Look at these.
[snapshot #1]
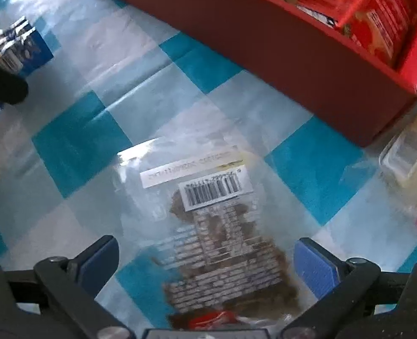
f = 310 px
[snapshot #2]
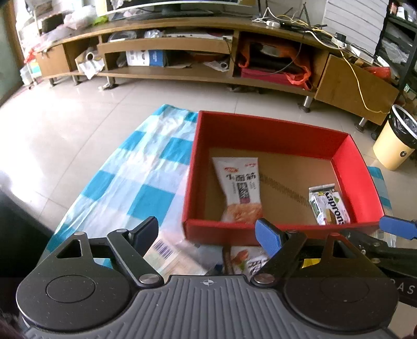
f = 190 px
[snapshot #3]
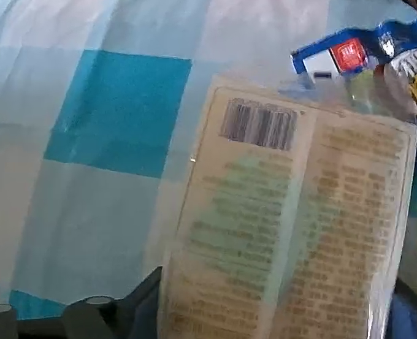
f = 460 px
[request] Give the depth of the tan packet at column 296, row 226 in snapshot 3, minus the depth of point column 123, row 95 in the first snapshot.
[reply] -7.2 centimeters.
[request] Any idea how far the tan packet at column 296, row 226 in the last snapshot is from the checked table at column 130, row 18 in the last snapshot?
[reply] 13.8 centimeters.
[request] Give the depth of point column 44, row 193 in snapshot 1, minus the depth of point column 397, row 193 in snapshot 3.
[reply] 5.7 centimeters.
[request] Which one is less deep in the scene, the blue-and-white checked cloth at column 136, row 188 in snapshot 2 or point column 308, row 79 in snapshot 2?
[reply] The blue-and-white checked cloth at column 136, row 188 in snapshot 2.
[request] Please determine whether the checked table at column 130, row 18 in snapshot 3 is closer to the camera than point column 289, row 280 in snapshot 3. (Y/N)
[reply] N.
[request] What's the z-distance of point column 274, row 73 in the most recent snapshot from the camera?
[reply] 19.1 centimeters.
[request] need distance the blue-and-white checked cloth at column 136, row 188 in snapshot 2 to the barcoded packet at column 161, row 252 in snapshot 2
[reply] 12.9 centimeters.
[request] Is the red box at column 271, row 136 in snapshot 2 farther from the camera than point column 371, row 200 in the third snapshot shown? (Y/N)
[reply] Y.
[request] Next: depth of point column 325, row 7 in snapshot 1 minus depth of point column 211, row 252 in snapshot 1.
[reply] 3.0 centimeters.
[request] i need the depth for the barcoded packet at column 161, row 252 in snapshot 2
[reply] 19.1 centimeters.
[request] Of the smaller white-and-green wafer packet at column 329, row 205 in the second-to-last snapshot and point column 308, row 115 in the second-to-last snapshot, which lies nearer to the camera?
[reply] The smaller white-and-green wafer packet at column 329, row 205 in the second-to-last snapshot.
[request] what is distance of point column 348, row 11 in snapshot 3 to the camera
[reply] 19.9 centimeters.
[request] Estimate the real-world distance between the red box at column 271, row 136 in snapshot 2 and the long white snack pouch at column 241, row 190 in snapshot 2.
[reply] 11.8 centimeters.
